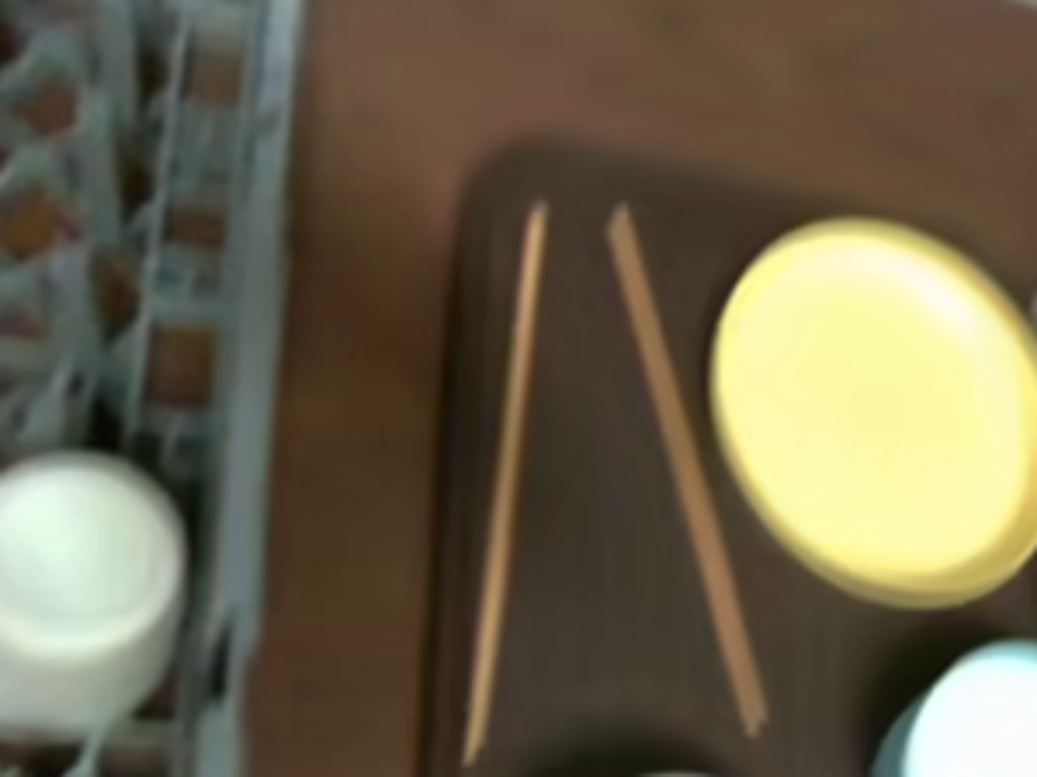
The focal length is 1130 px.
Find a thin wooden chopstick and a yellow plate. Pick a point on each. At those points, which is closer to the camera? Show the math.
Thin wooden chopstick: at (691, 490), depth ~ 49.2 cm
Yellow plate: at (886, 397), depth ~ 54.3 cm
Depths: 49.2 < 54.3
Answer: thin wooden chopstick
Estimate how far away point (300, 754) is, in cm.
40.5
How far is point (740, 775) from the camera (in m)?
0.46
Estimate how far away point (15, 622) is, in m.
0.29
